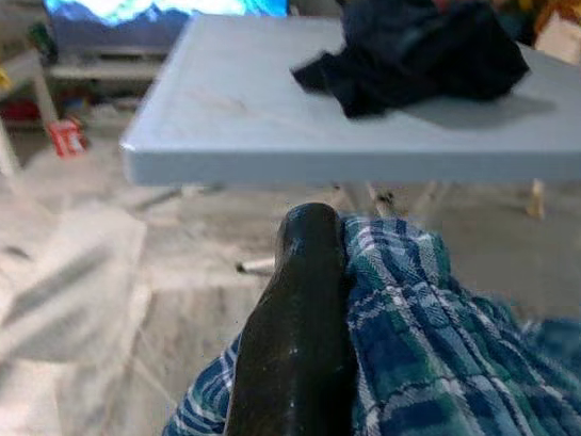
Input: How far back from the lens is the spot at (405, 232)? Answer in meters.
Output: 0.083 m
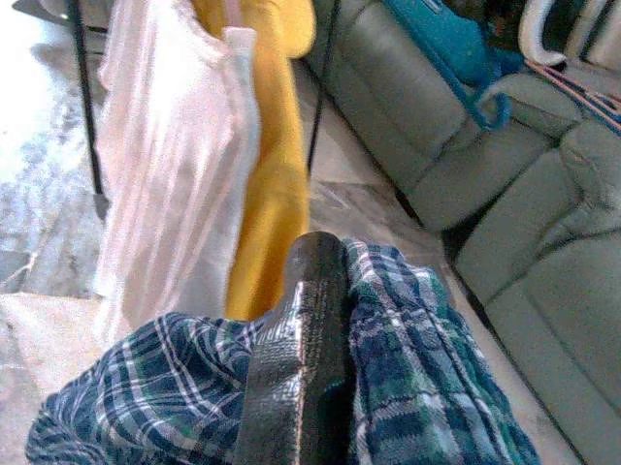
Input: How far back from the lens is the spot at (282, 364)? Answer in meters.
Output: 0.062 m
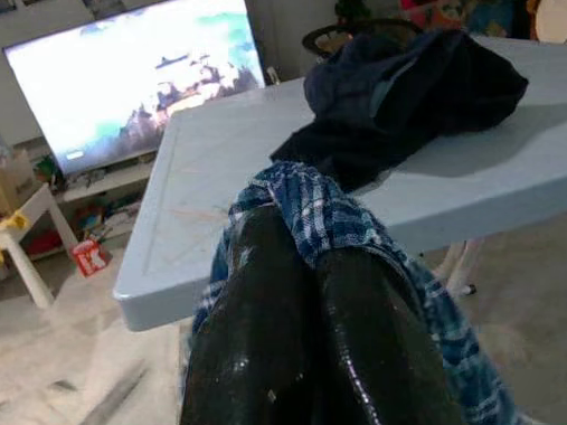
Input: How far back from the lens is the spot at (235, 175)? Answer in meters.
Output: 0.633 m
